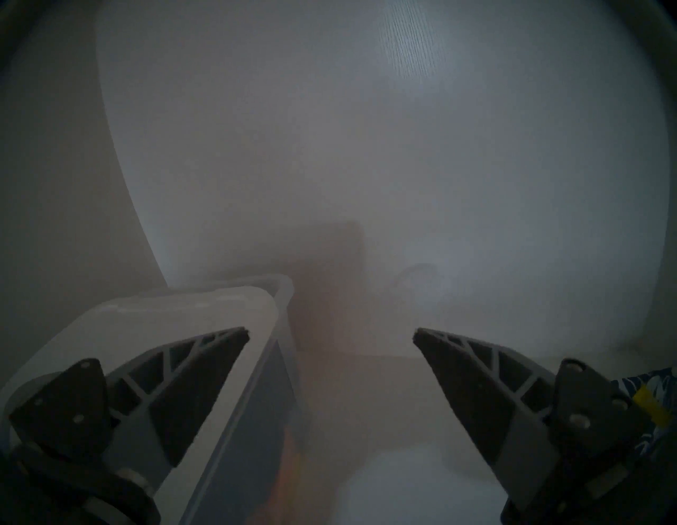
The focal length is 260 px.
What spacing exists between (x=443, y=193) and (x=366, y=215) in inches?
4.26

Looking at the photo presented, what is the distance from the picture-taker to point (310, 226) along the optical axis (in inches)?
15.87

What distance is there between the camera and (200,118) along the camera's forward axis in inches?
14.82

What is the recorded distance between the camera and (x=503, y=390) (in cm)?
6.1

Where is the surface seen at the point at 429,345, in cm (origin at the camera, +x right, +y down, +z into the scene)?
(3.9, 3.5, 10.2)

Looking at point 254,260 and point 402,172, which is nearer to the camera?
point 402,172

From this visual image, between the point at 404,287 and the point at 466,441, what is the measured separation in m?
0.23

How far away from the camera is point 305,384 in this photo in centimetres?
44.7

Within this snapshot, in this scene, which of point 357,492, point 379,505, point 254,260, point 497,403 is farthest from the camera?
point 254,260

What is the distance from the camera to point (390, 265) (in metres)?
0.39

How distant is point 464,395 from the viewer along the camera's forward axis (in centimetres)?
7.6

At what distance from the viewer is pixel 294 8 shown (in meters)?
0.27

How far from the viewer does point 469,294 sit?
373mm

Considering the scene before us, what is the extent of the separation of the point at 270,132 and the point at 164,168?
0.776ft

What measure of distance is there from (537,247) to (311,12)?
1.389 ft

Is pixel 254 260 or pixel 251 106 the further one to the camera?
pixel 254 260

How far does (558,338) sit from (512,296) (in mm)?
120

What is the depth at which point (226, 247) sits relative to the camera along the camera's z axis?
0.47m

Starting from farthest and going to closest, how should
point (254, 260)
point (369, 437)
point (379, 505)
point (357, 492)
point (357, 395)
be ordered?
point (254, 260)
point (357, 395)
point (369, 437)
point (357, 492)
point (379, 505)

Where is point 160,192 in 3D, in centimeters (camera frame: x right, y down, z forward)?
(-34.0, -12.9, 46.6)

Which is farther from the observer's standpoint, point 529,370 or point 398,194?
point 398,194

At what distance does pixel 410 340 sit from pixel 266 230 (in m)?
0.31

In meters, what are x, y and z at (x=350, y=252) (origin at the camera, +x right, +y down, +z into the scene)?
(0.024, -0.011, 0.402)
